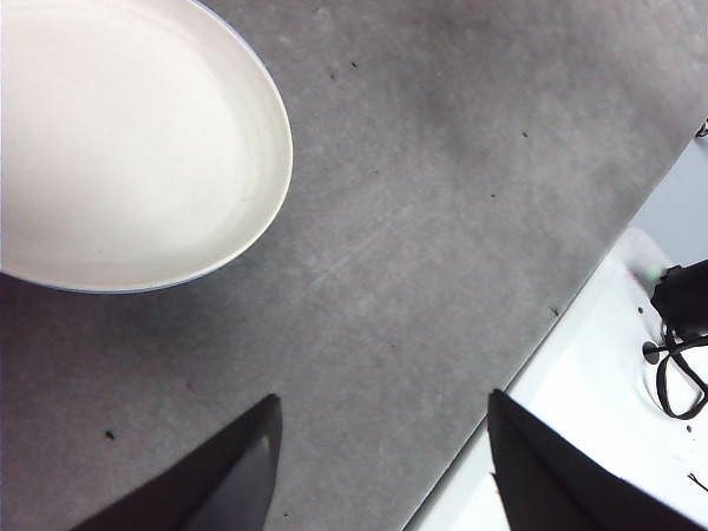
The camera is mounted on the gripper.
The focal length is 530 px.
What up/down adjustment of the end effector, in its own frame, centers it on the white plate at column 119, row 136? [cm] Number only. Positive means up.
4.0

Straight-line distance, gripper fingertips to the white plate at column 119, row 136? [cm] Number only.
26.0

